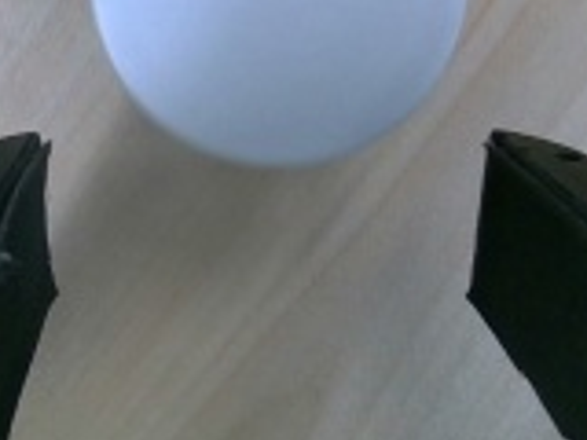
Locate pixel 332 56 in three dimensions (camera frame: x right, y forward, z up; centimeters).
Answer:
(0.4, 8.5, 1.7)

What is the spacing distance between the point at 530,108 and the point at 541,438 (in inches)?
2.44

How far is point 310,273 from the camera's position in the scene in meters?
0.15

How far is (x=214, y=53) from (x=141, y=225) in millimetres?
62

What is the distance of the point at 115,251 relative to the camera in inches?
5.46

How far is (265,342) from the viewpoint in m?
0.15

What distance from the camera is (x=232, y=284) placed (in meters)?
0.14

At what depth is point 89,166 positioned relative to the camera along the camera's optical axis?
0.444 feet

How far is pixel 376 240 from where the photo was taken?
0.485 feet

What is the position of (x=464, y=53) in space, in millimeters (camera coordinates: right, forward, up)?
(30, 145, 30)

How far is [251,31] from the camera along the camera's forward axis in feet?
0.27

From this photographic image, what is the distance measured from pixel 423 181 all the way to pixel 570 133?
29mm

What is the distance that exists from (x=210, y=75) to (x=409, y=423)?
0.09 meters

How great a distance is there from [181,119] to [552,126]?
8.9 cm

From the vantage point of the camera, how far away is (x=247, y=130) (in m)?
0.09

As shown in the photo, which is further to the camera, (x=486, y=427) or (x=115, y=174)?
(x=486, y=427)

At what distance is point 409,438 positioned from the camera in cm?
15.6

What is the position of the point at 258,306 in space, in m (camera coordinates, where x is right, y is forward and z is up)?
(-0.007, 0.146, -0.015)
